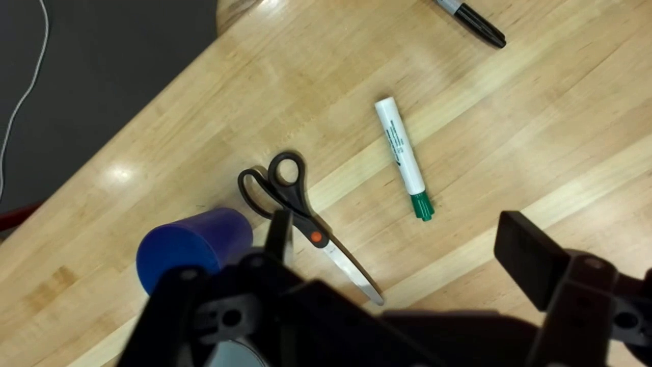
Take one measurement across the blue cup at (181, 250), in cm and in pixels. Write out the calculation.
Physical span: about 11.2 cm
Edge pixels: (136, 265), (251, 229)
Span in pixels = sqrt((251 - 136)^2 + (265 - 229)^2) = 121 px
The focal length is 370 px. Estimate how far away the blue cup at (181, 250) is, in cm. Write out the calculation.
Distance from the camera = focal length * physical span / span in pixels = 370 * 11.2 / 121 = 34.2 cm
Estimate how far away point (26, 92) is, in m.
1.60
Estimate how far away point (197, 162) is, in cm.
40.7
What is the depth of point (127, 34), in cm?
146.3
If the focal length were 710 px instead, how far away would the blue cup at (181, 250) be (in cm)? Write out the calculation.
Distance from the camera = focal length * physical span / span in pixels = 710 * 11.2 / 121 = 65.7 cm
